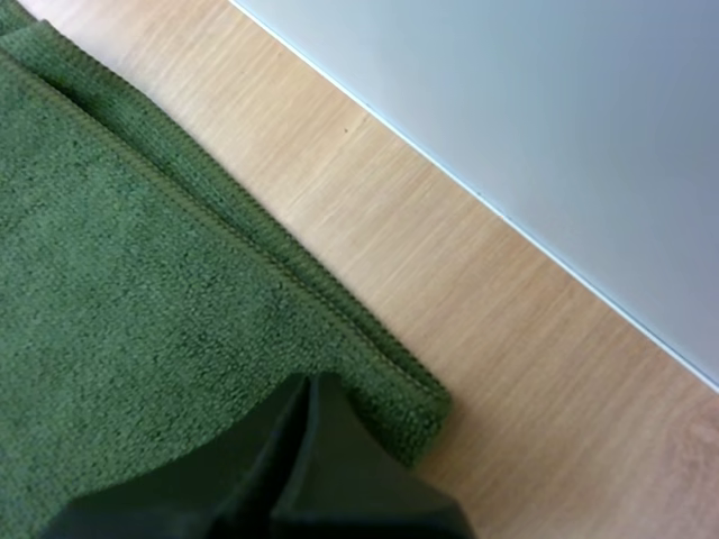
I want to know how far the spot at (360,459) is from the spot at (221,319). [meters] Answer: 0.07 m
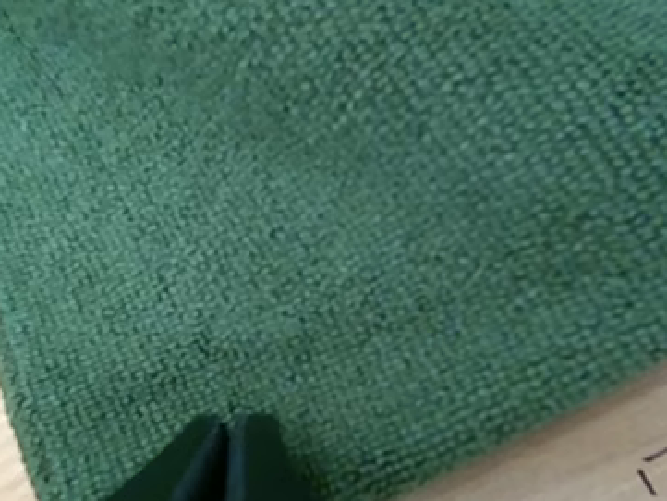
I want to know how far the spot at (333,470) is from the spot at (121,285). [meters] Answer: 0.05 m
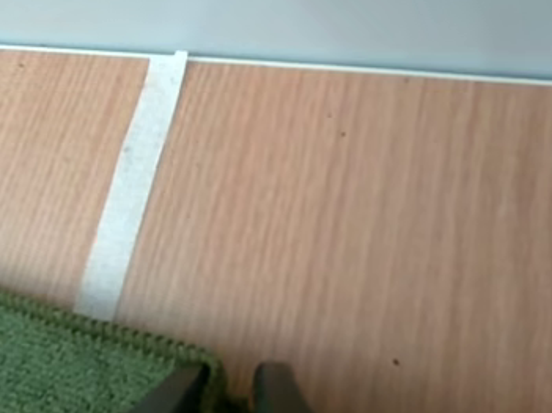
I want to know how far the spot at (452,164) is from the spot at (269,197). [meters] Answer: 0.04 m
